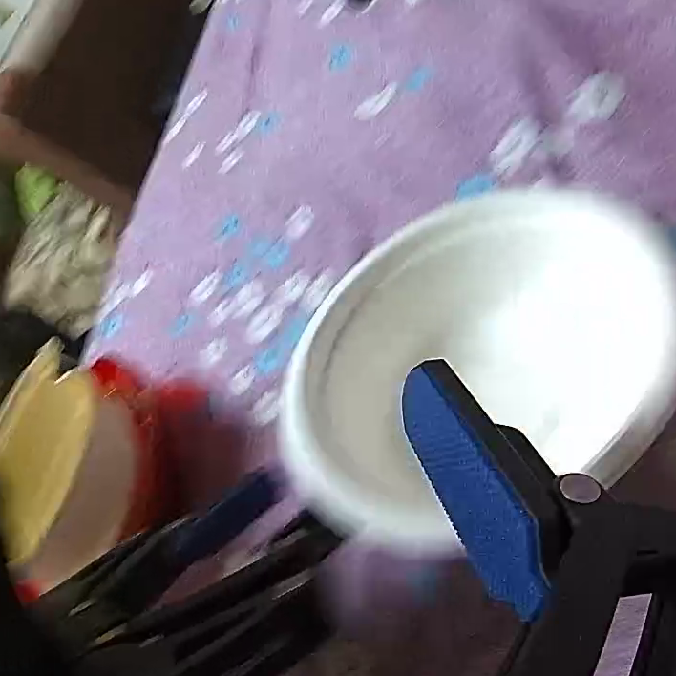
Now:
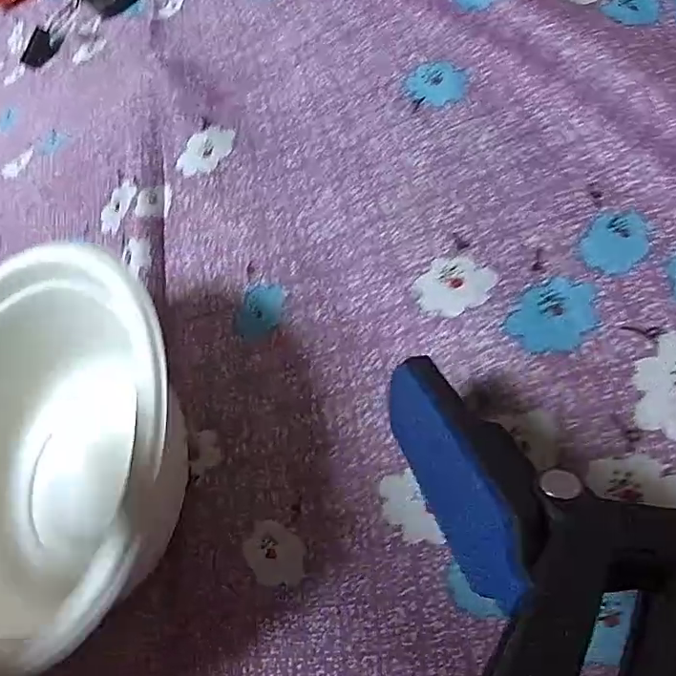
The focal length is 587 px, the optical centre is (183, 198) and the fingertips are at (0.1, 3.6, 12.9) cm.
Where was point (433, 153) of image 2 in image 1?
out of view
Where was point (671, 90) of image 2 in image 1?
out of view
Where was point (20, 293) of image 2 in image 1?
[467, 230]
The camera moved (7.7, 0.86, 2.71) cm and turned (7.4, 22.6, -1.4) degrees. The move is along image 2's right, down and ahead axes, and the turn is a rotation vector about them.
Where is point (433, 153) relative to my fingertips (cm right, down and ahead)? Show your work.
Match in image 1: out of view, so can't triangulate
Estimated depth ~ 16.4 cm
Right of the camera ~ 7.5 cm
Down from the camera ~ -1.4 cm
Offset = (right, down, depth) - fingertips = (7.5, -1.4, 16.4) - (0.1, 3.6, 12.9) = (7.4, -5.0, 3.5) cm
Between the fingers? no
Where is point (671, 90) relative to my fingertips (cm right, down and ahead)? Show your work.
Match in image 1: out of view, so can't triangulate
Estimated depth ~ 11.2 cm
Right of the camera ~ 12.8 cm
Down from the camera ~ -2.8 cm
Offset = (right, down, depth) - fingertips = (12.8, -2.8, 11.2) - (0.1, 3.6, 12.9) = (12.7, -6.4, -1.7) cm
Between the fingers? no
